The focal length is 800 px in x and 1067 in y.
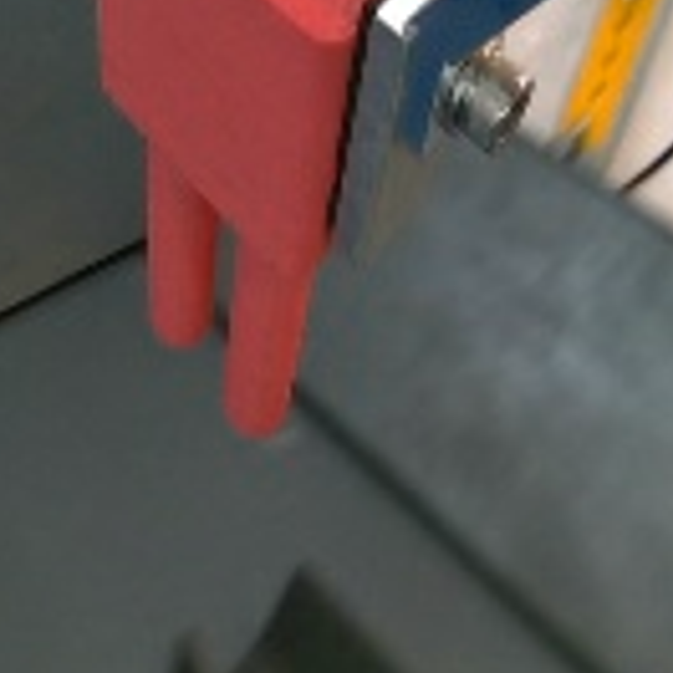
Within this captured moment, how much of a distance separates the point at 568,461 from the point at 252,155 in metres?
0.440

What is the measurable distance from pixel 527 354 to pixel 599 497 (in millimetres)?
77

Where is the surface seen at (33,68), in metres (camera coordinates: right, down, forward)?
(-0.222, -0.148, 0.553)

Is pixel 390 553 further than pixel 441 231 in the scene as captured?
No

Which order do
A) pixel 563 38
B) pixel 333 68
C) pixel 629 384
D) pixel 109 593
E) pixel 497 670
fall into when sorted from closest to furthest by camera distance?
pixel 333 68 → pixel 109 593 → pixel 497 670 → pixel 629 384 → pixel 563 38

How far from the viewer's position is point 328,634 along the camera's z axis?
42.4 centimetres

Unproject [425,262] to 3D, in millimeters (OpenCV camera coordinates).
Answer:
(60, -40, 574)

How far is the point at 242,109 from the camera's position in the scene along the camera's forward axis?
0.118 meters

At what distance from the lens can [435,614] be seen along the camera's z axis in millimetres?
495

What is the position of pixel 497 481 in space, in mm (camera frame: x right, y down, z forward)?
(98, 67, 531)

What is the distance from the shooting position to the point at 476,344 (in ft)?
1.815

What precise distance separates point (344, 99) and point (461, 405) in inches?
17.53

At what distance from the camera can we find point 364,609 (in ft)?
1.574

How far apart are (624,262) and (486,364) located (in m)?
0.100

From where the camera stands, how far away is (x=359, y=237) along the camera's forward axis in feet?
0.408

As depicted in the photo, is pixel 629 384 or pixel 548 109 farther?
pixel 548 109

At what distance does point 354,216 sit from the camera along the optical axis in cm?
12.2

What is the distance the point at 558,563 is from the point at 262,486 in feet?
0.590

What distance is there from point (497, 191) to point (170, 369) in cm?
24.5

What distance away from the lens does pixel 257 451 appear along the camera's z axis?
532mm

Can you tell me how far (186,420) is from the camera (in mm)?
527

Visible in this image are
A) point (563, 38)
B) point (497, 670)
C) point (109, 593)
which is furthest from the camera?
point (563, 38)

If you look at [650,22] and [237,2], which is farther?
[650,22]
